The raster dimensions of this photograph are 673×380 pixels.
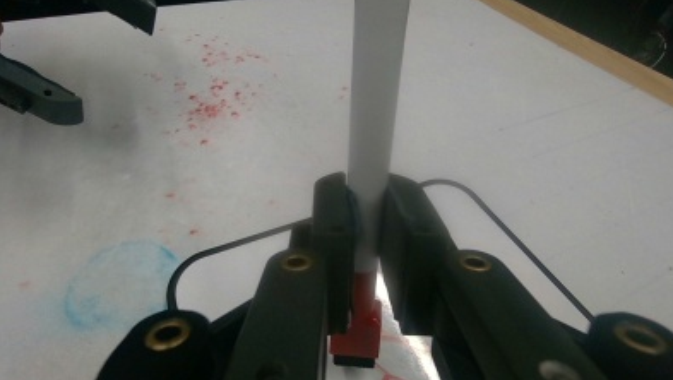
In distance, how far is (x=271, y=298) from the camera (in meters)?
0.062

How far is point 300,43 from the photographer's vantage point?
32.1cm

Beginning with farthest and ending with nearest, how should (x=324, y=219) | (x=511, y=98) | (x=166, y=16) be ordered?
(x=166, y=16), (x=511, y=98), (x=324, y=219)

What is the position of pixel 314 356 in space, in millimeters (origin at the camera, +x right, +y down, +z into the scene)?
(-3, 23, 51)

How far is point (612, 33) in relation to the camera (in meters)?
1.328

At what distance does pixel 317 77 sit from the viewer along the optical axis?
283mm

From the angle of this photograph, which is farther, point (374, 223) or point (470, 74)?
point (470, 74)

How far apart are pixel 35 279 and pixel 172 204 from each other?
0.064 metres

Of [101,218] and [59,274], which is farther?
[101,218]

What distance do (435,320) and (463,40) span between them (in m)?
0.333

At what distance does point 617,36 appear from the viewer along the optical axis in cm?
134.7

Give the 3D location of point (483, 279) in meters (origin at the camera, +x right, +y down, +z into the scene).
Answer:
(0.026, 0.016, 0.066)

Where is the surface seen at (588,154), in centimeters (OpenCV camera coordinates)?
(16.3, -2.3, 24.2)

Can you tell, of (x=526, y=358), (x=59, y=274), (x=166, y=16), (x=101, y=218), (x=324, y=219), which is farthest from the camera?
(x=166, y=16)

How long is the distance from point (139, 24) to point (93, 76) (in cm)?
7.9

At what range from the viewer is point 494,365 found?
0.171ft

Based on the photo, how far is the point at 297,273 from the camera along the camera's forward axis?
6.8cm

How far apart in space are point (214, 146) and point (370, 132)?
6.20 inches

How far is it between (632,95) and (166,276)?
0.360 metres

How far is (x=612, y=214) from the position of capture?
206 millimetres

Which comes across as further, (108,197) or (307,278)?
(108,197)

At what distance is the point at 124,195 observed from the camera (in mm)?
192

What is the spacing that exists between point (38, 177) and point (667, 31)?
1.865m
